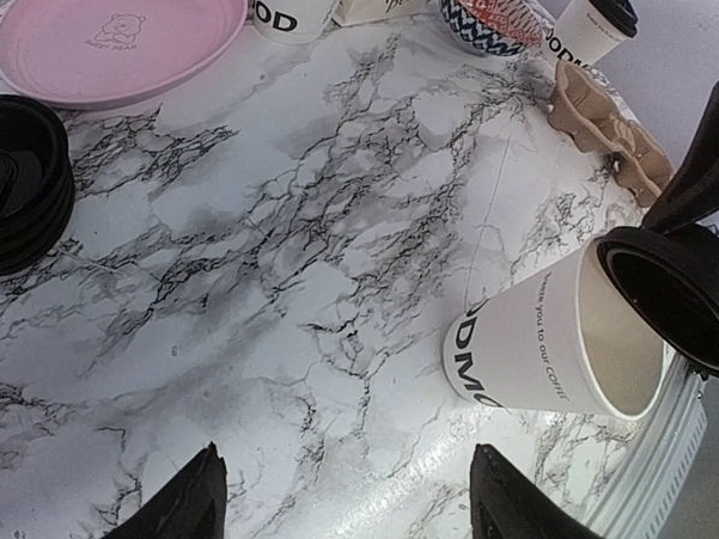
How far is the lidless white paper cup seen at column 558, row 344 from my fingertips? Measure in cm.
10.3 centimeters away.
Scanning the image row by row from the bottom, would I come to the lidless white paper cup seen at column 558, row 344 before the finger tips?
No.
